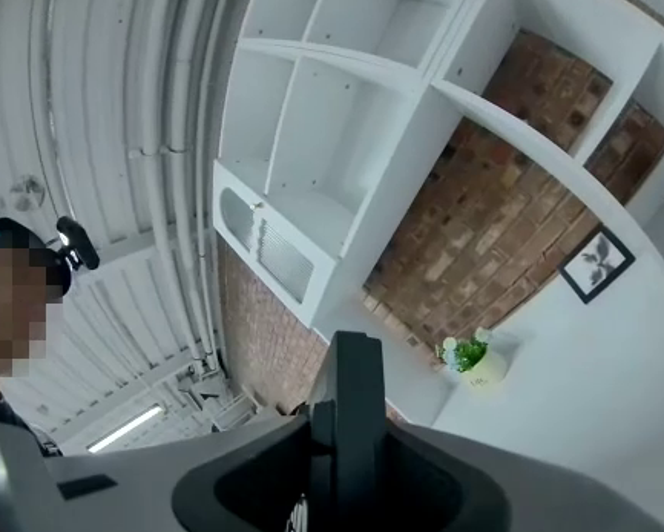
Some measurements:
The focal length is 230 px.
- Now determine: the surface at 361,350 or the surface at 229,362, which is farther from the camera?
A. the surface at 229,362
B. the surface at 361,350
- A.
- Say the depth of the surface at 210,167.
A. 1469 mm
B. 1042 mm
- A.
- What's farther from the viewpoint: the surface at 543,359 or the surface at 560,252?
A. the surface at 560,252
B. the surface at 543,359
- A.
